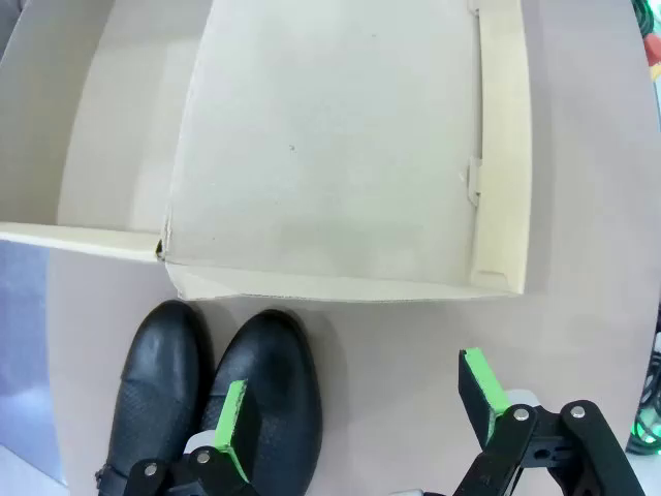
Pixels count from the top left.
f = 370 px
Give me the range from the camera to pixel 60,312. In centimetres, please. 30.8
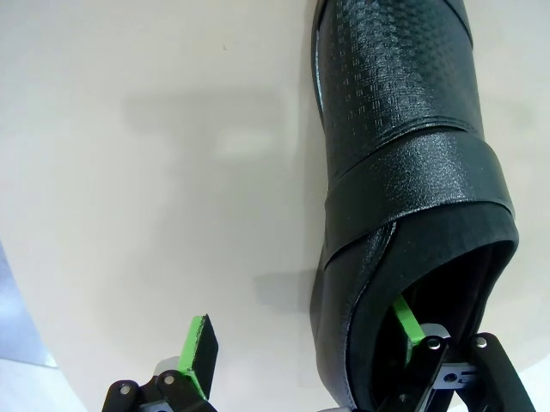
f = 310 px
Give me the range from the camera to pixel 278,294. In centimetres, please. 18.7
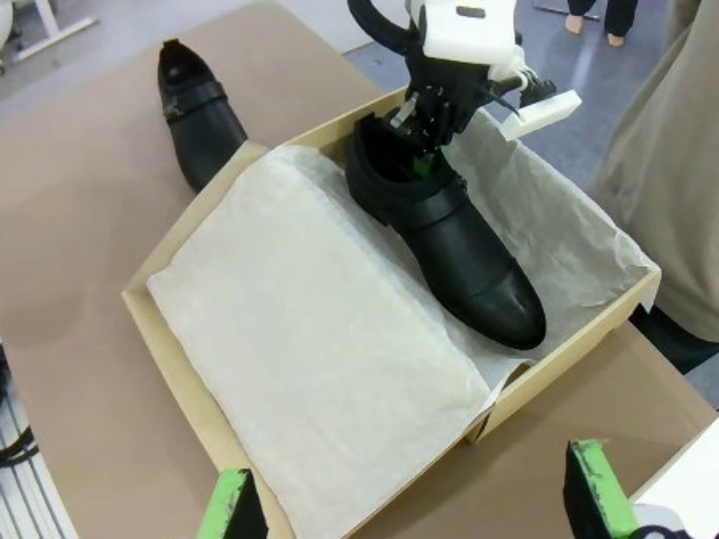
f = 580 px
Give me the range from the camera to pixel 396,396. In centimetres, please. 44.6
